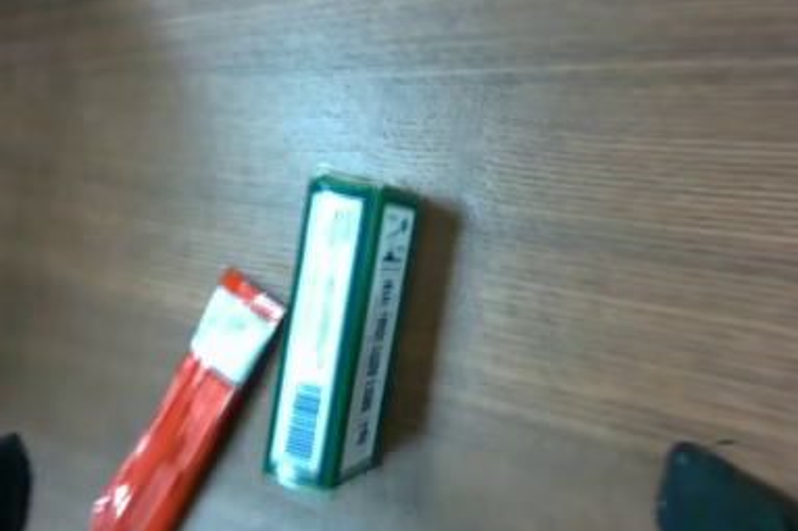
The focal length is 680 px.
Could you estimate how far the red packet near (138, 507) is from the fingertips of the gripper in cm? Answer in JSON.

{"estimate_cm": 19.1}

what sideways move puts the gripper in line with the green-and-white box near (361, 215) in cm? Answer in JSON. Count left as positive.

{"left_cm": -0.5}

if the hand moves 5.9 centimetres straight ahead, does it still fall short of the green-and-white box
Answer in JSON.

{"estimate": true}

